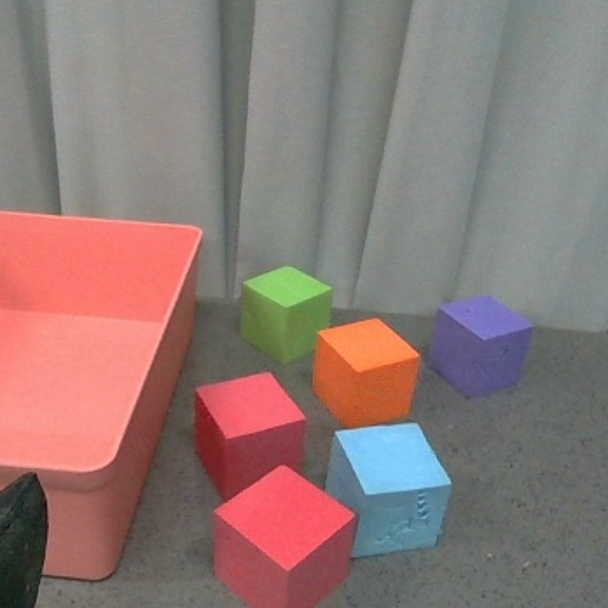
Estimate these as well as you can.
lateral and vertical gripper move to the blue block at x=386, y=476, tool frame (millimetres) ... right: 65 and down: 201
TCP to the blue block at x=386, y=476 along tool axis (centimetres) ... 26
